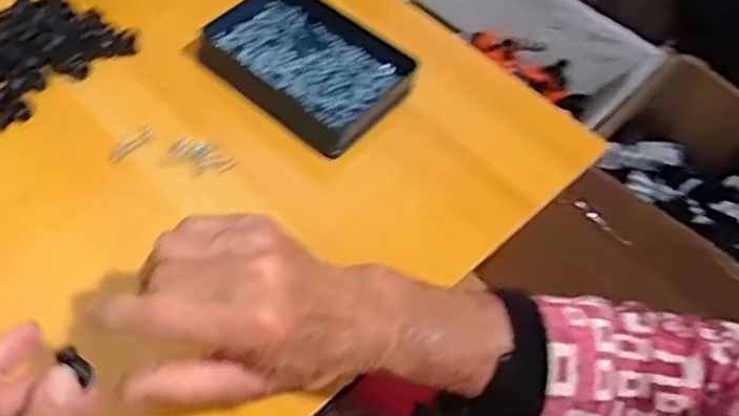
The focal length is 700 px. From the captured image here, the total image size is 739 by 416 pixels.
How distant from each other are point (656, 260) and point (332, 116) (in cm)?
55.9

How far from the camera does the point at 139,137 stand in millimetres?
491

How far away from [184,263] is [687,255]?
765 mm

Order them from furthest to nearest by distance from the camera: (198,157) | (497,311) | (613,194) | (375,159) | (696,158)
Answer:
(696,158)
(613,194)
(375,159)
(198,157)
(497,311)

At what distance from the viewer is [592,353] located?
38.8 cm

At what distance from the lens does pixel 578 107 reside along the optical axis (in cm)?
113.1

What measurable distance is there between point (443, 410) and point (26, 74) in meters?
0.374

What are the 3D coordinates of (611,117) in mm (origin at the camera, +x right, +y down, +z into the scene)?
(329, -131, 1095)

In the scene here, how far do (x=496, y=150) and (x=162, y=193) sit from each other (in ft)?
0.859

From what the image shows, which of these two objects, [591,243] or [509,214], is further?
[591,243]

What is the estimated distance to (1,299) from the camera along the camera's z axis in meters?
0.405

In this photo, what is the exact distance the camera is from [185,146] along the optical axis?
492 millimetres

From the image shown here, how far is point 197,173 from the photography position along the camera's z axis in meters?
0.487

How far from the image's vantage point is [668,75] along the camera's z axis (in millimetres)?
1056

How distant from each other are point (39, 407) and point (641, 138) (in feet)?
3.415

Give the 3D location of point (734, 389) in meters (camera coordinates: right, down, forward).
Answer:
(0.164, 0.083, 0.381)

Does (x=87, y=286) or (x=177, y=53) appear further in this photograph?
(x=177, y=53)

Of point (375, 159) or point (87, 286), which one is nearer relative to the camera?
point (87, 286)

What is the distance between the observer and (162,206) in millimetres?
464

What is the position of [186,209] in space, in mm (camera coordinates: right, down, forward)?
(-125, 1, 466)

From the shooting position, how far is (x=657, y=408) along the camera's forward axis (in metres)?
0.387

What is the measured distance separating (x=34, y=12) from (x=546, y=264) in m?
0.728

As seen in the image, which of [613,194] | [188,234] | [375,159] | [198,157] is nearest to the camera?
[188,234]
